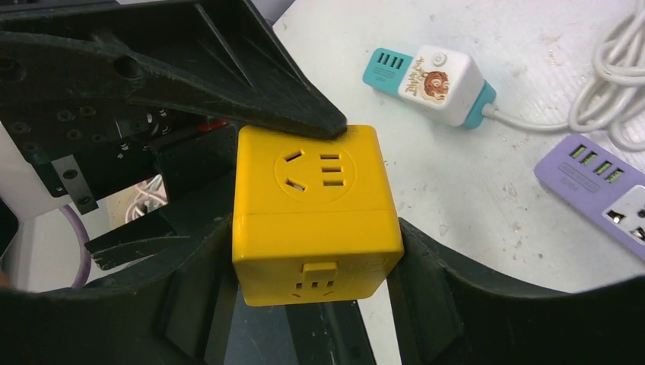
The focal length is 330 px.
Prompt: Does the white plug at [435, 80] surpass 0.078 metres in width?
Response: Nope

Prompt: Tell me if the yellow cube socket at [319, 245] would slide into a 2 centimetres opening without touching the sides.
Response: Nope

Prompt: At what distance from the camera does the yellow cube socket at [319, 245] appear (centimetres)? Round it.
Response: Roughly 11 centimetres

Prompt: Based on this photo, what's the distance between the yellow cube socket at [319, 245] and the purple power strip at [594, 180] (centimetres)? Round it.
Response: Roughly 28 centimetres

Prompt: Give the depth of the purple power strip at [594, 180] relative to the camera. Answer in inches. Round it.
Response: Roughly 11 inches

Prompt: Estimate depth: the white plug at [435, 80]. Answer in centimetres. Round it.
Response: Roughly 31 centimetres

